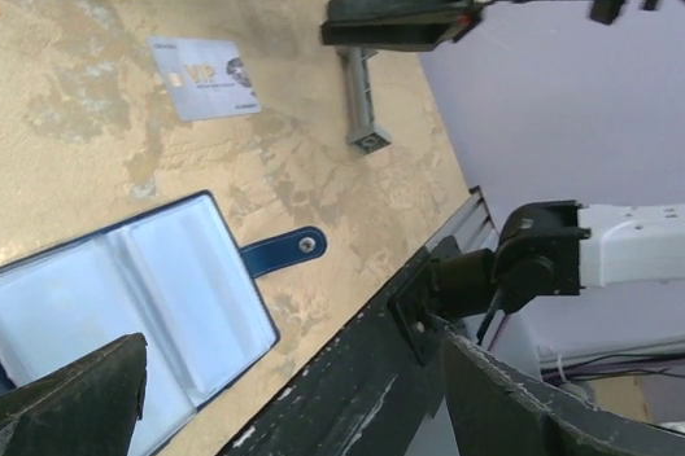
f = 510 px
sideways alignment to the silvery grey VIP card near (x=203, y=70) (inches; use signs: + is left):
2.6
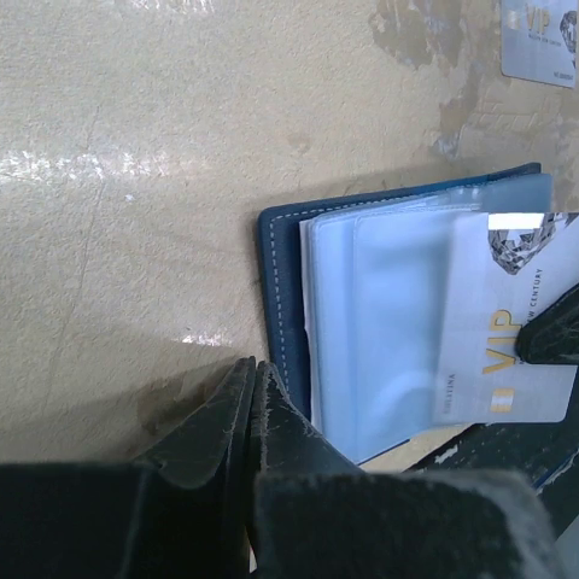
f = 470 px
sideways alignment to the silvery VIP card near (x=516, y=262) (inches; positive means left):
-3.6
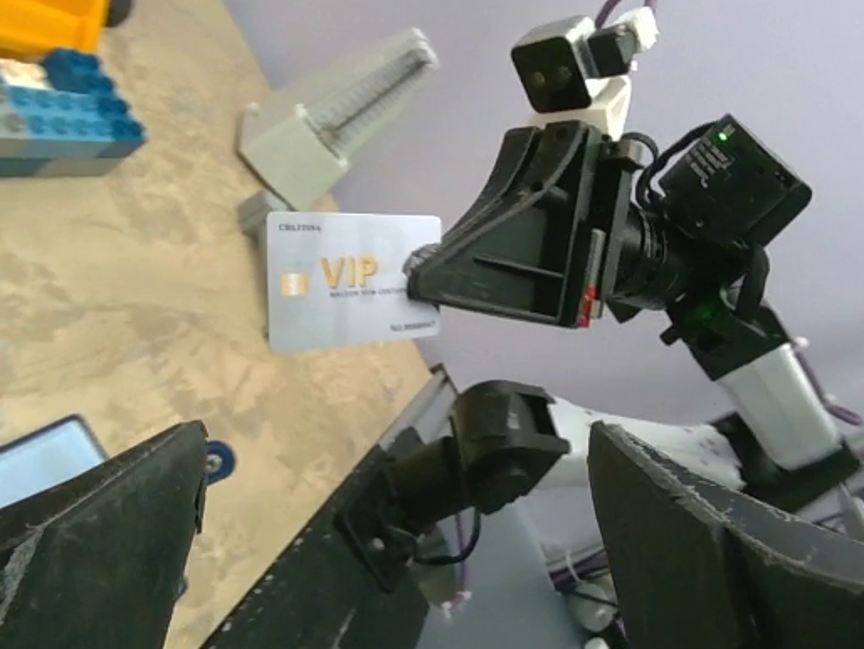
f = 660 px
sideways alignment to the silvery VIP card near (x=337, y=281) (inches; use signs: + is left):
1.1
